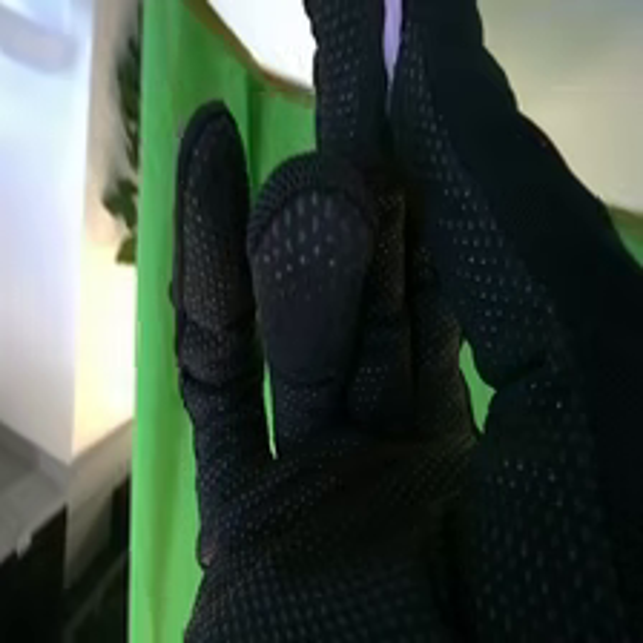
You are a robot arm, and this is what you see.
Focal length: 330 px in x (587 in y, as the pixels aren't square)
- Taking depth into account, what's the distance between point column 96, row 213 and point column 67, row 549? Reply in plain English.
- distance from point column 96, row 213 to point column 67, row 549 is roughly 170.5 cm
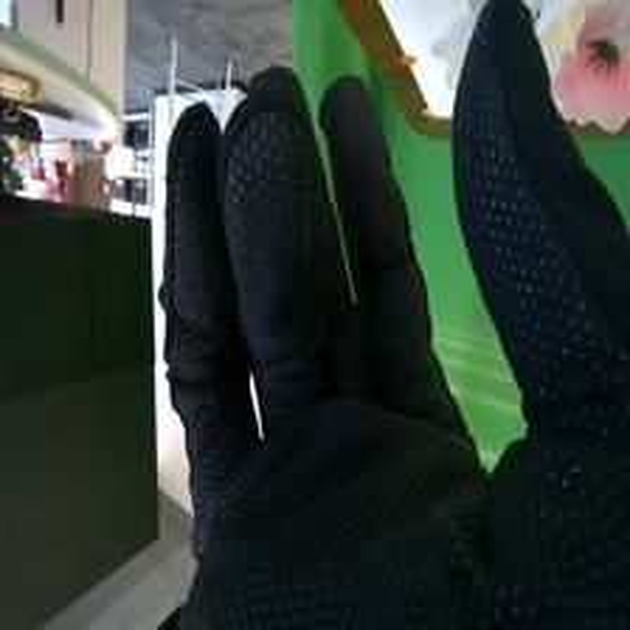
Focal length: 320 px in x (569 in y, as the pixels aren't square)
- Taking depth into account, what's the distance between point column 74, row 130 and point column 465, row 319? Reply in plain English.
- distance from point column 74, row 130 to point column 465, row 319 is roughly 78.3 cm
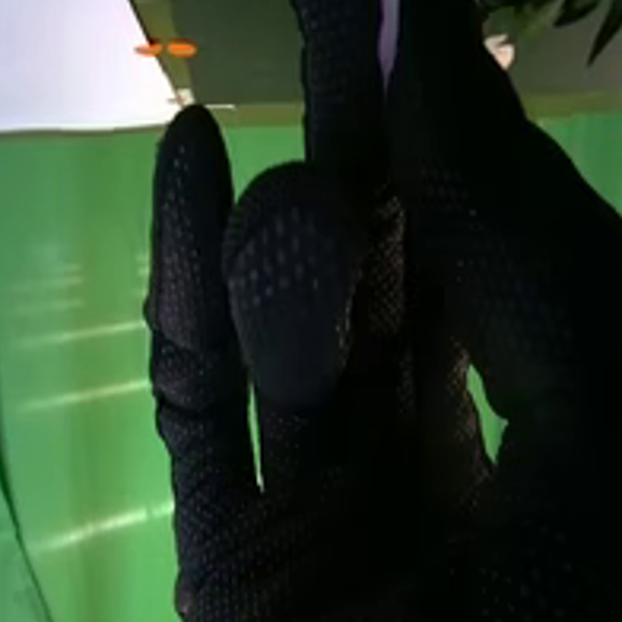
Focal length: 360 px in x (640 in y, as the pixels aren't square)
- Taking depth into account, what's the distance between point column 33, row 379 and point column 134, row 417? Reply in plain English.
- distance from point column 33, row 379 to point column 134, row 417 is roughly 17.7 cm
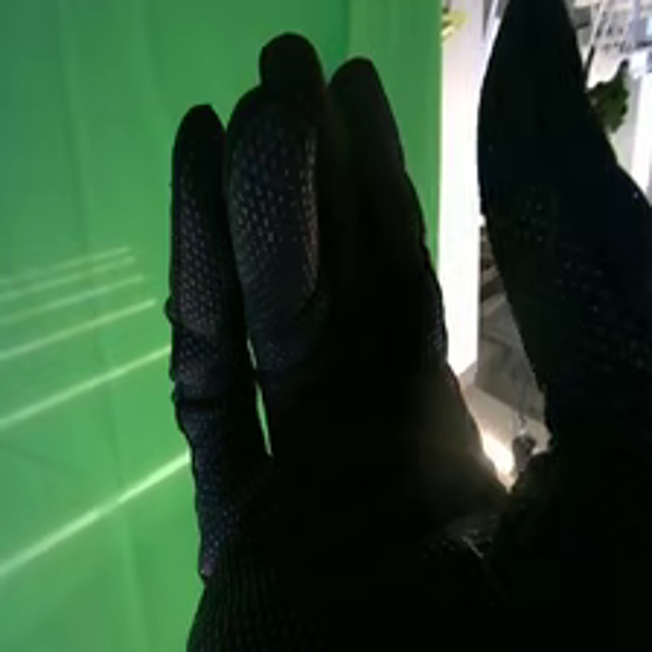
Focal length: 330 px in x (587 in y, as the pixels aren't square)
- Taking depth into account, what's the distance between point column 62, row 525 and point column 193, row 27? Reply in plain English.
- distance from point column 62, row 525 to point column 193, row 27 is roughly 62.8 cm
